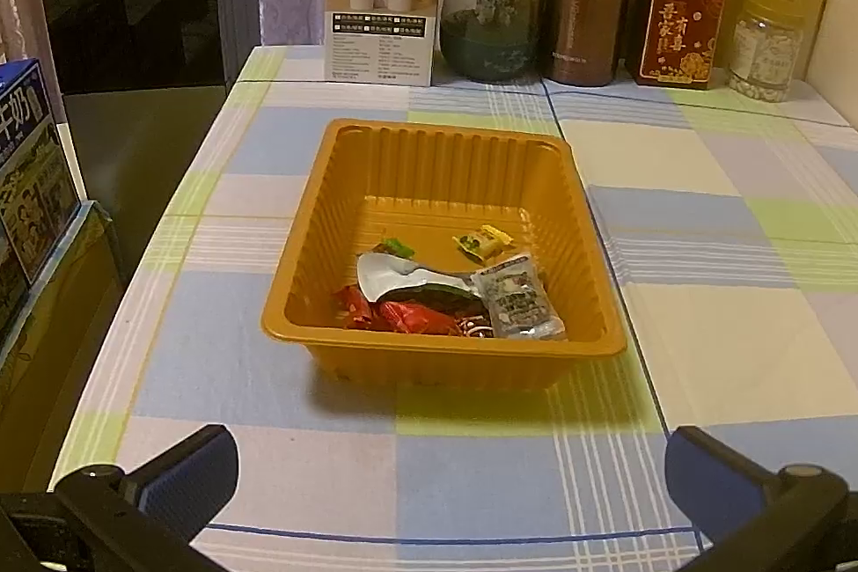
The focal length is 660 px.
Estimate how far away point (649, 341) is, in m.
0.47
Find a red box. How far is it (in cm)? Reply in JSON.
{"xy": [680, 26], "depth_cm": 78.6}
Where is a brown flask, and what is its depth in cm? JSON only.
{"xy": [583, 11], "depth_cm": 77.0}
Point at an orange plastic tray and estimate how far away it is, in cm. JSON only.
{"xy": [329, 206], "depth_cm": 50.1}
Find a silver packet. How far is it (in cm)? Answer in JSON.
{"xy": [384, 272], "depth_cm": 46.0}
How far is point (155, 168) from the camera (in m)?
1.06
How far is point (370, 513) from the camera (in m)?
0.35
